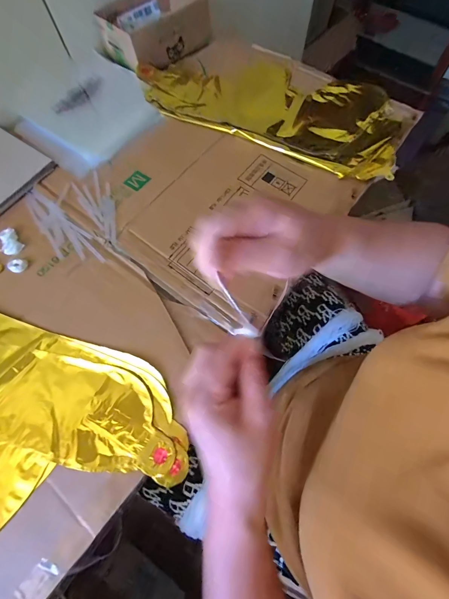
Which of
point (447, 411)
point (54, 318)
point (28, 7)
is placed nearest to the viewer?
point (447, 411)

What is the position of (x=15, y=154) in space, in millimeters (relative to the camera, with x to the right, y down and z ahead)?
(-442, -306, 587)

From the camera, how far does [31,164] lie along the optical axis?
23.97 inches

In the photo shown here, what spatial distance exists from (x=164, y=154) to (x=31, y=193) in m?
0.224

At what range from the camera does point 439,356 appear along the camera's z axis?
0.191 m

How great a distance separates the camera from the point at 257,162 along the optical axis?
1.465ft

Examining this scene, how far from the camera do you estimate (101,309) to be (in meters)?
0.365

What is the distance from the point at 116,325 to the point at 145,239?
132mm

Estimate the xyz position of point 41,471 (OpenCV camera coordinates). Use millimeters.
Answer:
(-196, 185, 297)

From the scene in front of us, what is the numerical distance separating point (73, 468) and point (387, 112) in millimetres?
703

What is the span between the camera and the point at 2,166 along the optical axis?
58.6 centimetres

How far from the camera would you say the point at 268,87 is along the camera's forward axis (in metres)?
0.542

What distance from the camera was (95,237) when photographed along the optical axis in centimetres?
40.7

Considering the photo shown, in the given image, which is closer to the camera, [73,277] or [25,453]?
[25,453]

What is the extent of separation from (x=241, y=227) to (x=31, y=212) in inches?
16.18

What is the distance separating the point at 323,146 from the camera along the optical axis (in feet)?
1.468

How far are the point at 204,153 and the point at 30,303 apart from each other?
13.47 inches

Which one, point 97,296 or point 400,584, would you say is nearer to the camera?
point 400,584

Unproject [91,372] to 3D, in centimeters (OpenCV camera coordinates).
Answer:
(-15.8, 8.7, 33.1)

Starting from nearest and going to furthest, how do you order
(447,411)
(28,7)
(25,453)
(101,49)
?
(447,411) → (25,453) → (28,7) → (101,49)

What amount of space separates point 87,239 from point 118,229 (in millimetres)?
47

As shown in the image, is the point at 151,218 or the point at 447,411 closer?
the point at 447,411

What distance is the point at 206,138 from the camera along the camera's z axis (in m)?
0.470
